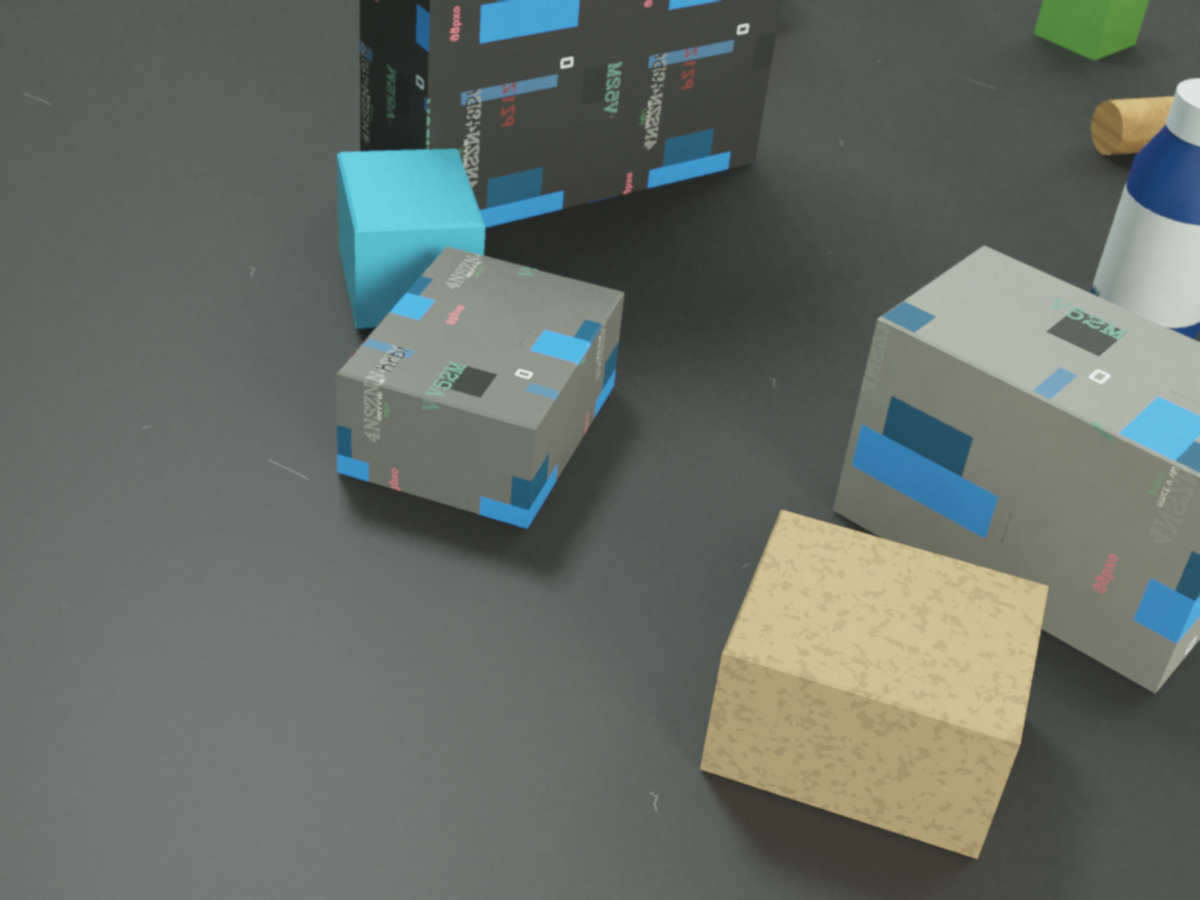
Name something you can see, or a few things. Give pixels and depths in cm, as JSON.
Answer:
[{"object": "box", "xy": [877, 682], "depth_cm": 39.6}]

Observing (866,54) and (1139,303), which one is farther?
(866,54)

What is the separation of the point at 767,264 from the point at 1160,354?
20.2cm

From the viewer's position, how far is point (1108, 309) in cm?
48.8

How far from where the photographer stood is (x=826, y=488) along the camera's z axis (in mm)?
529

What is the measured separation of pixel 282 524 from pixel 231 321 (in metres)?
0.11

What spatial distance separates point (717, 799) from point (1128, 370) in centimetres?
17.3

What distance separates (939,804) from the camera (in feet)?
1.33

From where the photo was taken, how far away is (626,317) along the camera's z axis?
60.0 cm

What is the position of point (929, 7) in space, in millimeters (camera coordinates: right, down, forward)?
(180, -242, 871)

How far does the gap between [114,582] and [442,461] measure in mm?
104

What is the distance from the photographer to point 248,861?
0.39 meters

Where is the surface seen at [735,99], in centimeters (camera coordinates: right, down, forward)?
(5.8, -14.9, 67.9)

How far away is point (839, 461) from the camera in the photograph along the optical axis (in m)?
0.54

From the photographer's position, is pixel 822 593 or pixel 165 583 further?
pixel 165 583

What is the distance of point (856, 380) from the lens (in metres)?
0.58

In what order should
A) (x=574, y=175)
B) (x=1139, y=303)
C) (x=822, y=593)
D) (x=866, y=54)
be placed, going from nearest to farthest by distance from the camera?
(x=822, y=593) < (x=1139, y=303) < (x=574, y=175) < (x=866, y=54)

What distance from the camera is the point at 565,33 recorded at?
0.61 m
